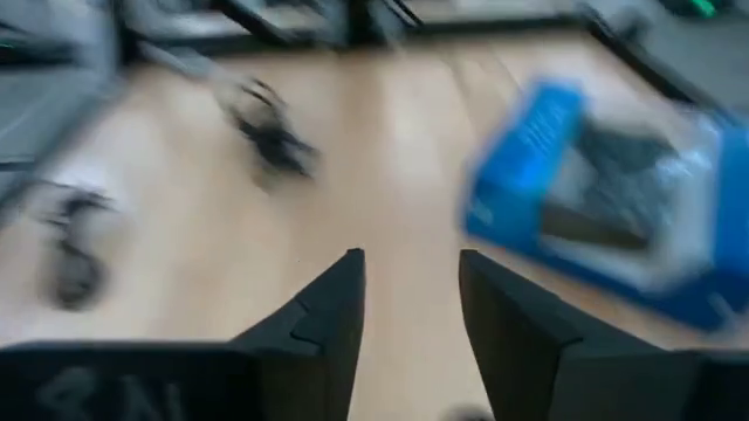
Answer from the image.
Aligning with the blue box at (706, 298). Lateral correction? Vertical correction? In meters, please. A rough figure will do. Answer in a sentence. To aim the arm at the blue box at (706, 298), jog it 0.19 m to the right and 0.08 m down.
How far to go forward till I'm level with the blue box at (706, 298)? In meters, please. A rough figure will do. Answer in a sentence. Projected onto the approach axis, the distance from the fingertips to the blue box at (706, 298) comes to 0.10 m.
